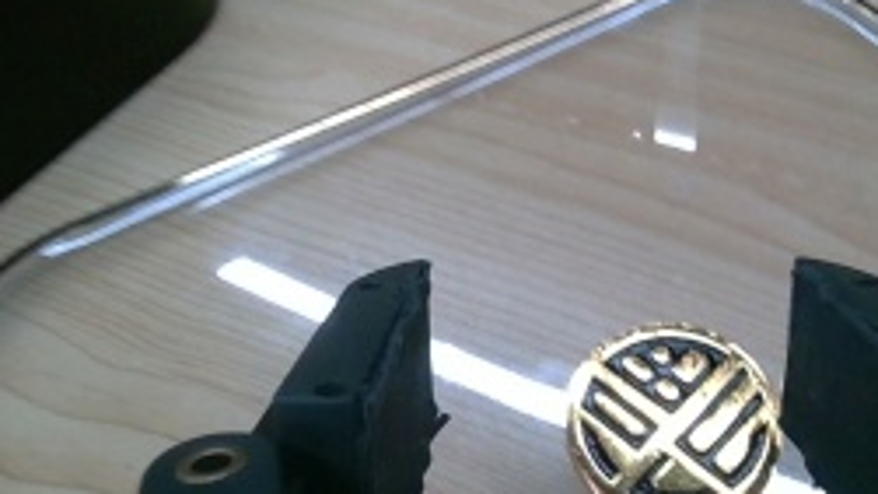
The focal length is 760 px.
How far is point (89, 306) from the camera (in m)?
0.176
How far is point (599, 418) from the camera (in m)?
0.117
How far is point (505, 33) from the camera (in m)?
0.227
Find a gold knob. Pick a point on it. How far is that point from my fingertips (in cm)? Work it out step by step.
Where the fingertips would meet: at (604, 306), depth: about 11.2 cm
Gold knob: at (673, 422), depth: about 11.5 cm
Forward = object depth - fingertip depth = 11.5 - 11.2 = 0.3 cm
Right of the fingertips: about 1.1 cm
Down from the fingertips: about 1.8 cm
Straight-line distance = sqrt(forward^2 + right^2 + down^2) = sqrt(0.3^2 + 1.1^2 + 1.8^2) = 2.1 cm
